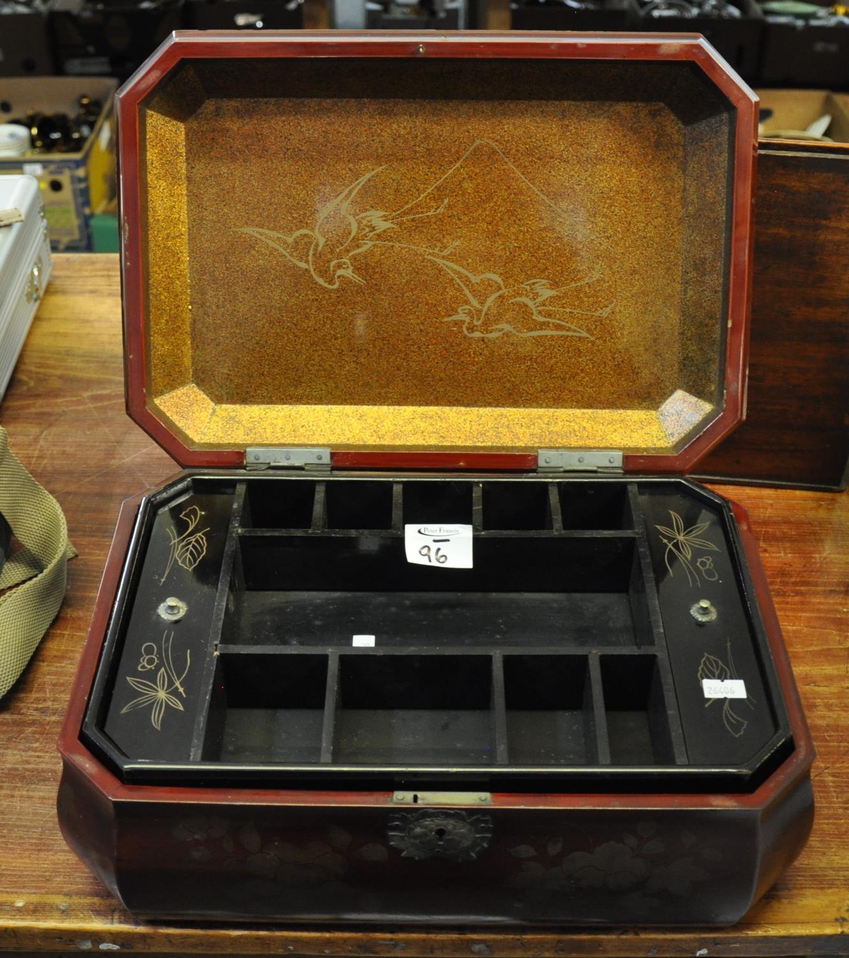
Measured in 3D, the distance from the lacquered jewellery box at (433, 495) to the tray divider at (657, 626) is 14.6 cm.
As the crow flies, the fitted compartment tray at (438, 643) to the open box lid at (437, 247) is 20.8 cm.
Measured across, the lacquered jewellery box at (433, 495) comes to 31.0 cm.
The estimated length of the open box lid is 32.7 cm.
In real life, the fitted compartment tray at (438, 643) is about 32.6 cm long.
